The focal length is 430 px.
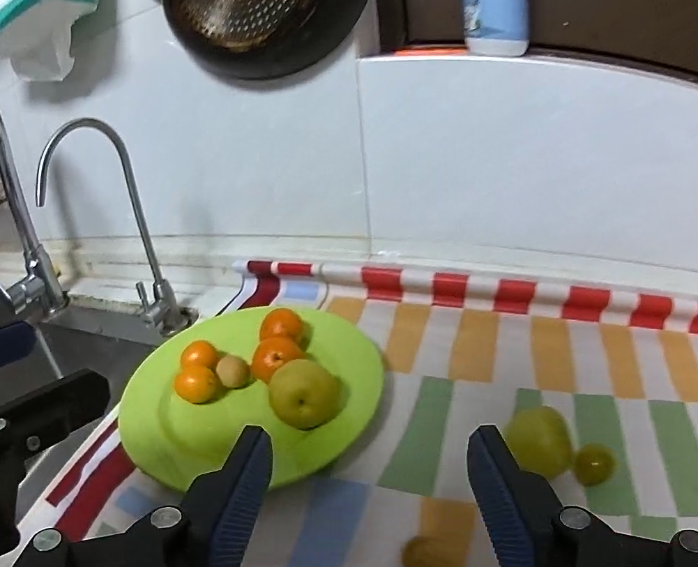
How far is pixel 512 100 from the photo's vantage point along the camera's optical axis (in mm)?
341

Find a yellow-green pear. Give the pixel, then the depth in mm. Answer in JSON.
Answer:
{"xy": [305, 393], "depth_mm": 284}

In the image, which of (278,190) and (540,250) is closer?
(540,250)

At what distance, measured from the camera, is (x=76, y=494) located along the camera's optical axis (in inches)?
9.93

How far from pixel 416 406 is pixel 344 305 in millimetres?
166

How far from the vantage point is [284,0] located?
1.034ft

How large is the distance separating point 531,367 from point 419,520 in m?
0.18

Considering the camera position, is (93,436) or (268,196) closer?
(93,436)

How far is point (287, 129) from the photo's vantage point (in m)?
0.42

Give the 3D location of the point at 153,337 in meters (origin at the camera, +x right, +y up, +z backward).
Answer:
(-0.234, -0.061, -0.471)

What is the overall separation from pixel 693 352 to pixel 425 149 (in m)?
0.34

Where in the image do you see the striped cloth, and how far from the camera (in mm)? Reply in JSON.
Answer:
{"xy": [682, 466], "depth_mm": 221}

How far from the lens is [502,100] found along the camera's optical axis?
1.130ft

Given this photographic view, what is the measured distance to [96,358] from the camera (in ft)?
1.48

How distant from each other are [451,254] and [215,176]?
0.28 metres

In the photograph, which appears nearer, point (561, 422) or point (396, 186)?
point (561, 422)

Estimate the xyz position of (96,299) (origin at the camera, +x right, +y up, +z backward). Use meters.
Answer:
(-0.372, -0.017, -0.555)

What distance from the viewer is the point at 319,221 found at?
46.6 centimetres

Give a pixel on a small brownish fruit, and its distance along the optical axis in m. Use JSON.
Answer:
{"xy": [233, 372], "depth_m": 0.342}

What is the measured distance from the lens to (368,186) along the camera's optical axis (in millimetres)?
427
